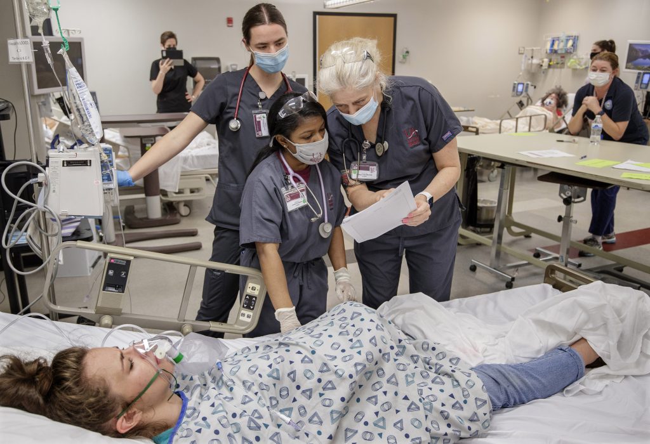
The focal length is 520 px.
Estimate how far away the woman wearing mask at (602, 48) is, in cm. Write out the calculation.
Opposite edges: (590, 52), (616, 46)
Actual size ≈ 22.0 cm
Apparent size = √((616 - 590)² + (52 - 46)²) = 27 px
Depth = focal length × actual size / apparent size = 520 × 22.0 / 27 = 423.7 cm
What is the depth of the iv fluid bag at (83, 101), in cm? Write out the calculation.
Opposite edges: (62, 45), (96, 144)
Actual size ≈ 32.7 cm
Apparent size = √((96 - 62)² + (144 - 45)²) = 105 px
Depth = focal length × actual size / apparent size = 520 × 32.7 / 105 = 161.9 cm
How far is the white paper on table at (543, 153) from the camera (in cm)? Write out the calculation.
Opposite edges: (521, 154), (568, 153)
Actual size ≈ 30.0 cm
Apparent size = √((568 - 521)² + (154 - 153)²) = 47 px
Depth = focal length × actual size / apparent size = 520 × 30.0 / 47 = 331.9 cm
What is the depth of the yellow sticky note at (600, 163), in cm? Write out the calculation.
Opposite edges: (579, 160), (618, 164)
Actual size ≈ 22.4 cm
Apparent size = √((618 - 579)² + (164 - 160)²) = 39 px
Depth = focal length × actual size / apparent size = 520 × 22.4 / 39 = 298.7 cm
